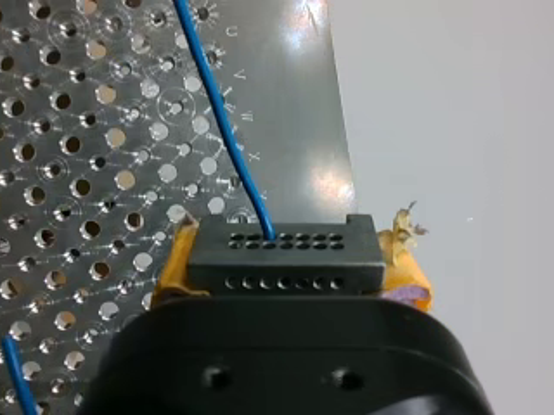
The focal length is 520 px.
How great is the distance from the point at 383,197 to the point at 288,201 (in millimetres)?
63

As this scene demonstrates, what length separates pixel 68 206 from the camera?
0.820ft

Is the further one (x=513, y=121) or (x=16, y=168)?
(x=513, y=121)

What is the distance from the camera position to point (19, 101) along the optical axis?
0.245m

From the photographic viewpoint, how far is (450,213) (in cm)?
31.6

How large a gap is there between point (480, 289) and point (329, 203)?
124mm

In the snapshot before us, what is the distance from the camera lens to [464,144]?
313 mm

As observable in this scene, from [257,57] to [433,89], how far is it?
109 mm

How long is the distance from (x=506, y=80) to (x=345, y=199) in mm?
130

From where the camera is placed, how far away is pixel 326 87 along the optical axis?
274 mm

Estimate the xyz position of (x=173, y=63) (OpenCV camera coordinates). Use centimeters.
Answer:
(-5.0, -7.1, 25.8)

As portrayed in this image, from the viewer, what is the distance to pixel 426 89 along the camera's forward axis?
0.997 ft

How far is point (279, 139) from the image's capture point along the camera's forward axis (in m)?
0.270

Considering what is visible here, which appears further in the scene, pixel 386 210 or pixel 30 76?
pixel 386 210

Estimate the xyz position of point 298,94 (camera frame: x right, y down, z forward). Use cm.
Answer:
(1.1, -5.9, 27.1)

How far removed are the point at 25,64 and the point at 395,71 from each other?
0.626 ft

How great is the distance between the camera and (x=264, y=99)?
0.875 ft

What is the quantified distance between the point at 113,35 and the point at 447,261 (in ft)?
0.741

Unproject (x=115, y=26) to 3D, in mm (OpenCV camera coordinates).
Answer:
(-77, -86, 253)

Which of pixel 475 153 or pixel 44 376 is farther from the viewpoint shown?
pixel 475 153

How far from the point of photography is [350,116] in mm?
293
